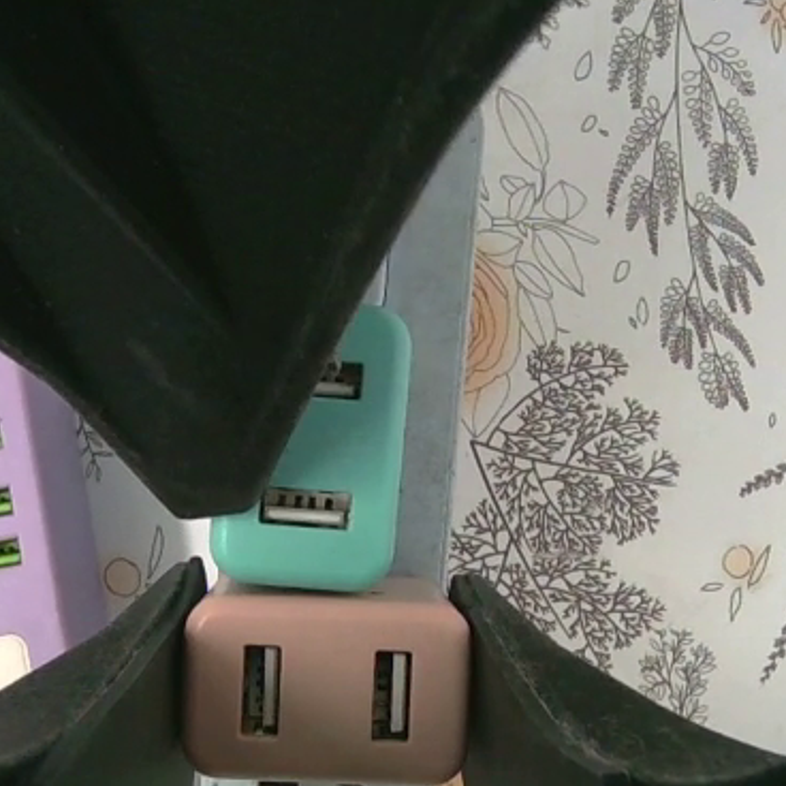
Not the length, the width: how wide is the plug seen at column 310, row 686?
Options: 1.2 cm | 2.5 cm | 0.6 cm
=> 2.5 cm
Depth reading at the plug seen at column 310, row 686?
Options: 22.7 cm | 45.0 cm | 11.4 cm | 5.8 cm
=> 11.4 cm
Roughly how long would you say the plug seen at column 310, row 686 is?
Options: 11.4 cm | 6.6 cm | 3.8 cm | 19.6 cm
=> 3.8 cm
